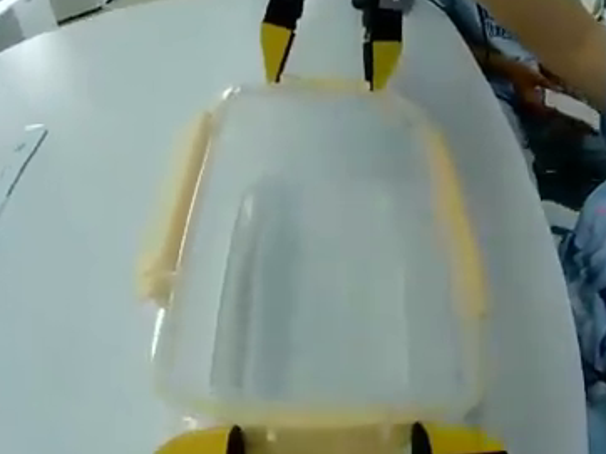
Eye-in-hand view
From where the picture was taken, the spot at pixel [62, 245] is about 261mm away.
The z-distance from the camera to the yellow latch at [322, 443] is 103mm.
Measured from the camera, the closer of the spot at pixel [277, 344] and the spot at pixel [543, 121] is the spot at pixel [277, 344].
